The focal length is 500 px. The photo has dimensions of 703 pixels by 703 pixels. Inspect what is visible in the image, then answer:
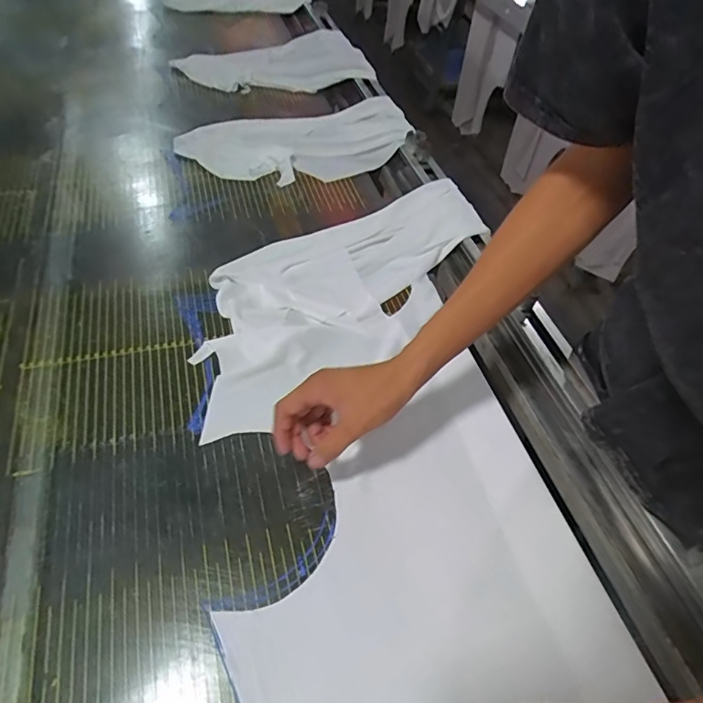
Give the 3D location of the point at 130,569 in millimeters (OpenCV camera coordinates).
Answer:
(-201, 198, 451)

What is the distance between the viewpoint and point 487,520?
509 mm

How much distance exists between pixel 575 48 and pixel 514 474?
1.291 ft

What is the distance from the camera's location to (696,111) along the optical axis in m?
0.265

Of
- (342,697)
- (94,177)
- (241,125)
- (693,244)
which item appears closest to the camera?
(693,244)

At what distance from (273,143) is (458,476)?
74.9 cm

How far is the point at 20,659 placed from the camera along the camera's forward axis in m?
0.408

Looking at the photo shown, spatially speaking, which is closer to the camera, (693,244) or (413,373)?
(693,244)

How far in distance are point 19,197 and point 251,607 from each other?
0.776 m

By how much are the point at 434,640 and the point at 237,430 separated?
0.944 ft

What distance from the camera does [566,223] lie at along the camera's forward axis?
43.1 cm

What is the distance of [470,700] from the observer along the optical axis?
1.346 ft

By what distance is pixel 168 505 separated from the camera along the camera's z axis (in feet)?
1.617

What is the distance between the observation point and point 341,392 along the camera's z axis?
1.530ft

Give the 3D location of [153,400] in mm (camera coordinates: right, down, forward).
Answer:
(-230, 57, 575)

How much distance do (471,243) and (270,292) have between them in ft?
1.098

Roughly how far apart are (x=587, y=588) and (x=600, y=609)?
0.064ft

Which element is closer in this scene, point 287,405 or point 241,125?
point 287,405

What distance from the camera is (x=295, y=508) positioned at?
1.656ft

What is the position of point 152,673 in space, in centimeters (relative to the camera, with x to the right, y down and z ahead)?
(-16.1, 26.1, 40.2)

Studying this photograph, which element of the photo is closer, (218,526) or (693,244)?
(693,244)

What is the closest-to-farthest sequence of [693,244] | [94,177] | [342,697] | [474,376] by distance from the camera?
[693,244] < [342,697] < [474,376] < [94,177]

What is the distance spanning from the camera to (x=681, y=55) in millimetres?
259
